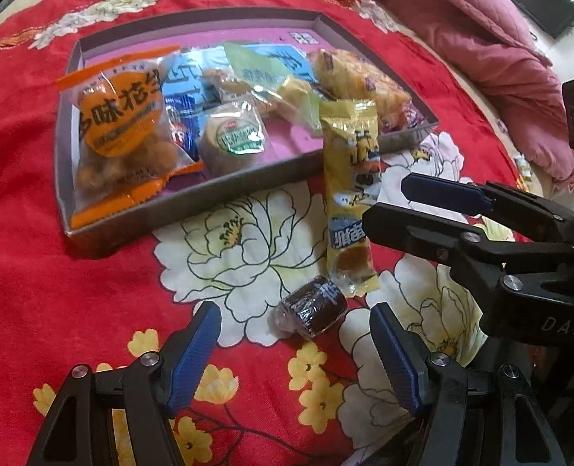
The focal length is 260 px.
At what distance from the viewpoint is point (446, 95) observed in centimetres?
33.5

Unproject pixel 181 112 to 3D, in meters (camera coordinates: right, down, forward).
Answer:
(-0.066, -0.075, 0.142)

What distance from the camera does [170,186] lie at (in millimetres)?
121

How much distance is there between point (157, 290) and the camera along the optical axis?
11.9 centimetres

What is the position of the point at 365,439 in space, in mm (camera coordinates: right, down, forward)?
(45, 121, 113)

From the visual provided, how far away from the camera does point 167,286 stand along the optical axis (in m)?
0.123

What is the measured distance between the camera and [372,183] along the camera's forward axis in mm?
135

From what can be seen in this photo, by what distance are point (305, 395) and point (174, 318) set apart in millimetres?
77

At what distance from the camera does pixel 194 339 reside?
0.283 feet

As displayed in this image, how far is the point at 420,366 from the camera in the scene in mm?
69

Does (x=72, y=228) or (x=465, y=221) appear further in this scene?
(x=465, y=221)

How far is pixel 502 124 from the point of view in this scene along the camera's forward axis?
40.7 cm

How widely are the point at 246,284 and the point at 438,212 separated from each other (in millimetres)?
173

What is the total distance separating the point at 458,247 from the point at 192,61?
250mm

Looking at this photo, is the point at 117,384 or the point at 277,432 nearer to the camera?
the point at 117,384

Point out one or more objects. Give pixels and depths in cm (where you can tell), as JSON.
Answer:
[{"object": "small dark wrapped candy", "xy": [311, 309], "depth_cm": 12.4}, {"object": "long yellow snack pack", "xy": [350, 192], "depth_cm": 13.9}, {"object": "crumpled pink quilt", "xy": [453, 21]}, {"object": "red flowered cloth", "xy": [26, 264]}, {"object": "grey tray", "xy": [235, 183], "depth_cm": 13.1}, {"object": "orange peanut bag", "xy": [121, 132], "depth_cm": 9.2}]

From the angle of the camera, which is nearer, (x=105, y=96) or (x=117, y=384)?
(x=117, y=384)

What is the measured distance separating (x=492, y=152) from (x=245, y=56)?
375 mm
